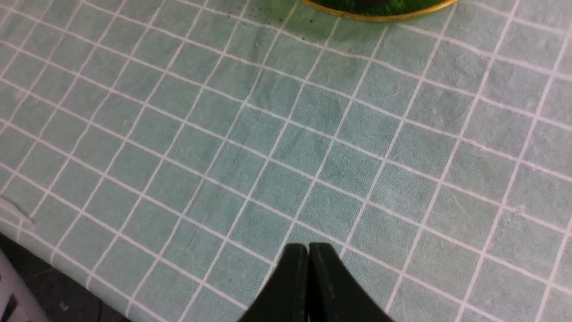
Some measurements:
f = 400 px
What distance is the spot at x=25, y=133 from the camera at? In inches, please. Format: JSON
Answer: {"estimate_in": 16.9}
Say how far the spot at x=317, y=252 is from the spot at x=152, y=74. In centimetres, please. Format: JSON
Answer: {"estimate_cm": 36.5}
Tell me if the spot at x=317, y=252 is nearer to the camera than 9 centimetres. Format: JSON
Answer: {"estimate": false}
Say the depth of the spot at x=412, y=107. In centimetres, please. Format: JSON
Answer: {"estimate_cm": 35.5}
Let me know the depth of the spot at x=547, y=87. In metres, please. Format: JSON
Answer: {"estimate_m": 0.335}
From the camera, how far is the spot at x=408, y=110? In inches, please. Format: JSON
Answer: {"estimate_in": 14.0}
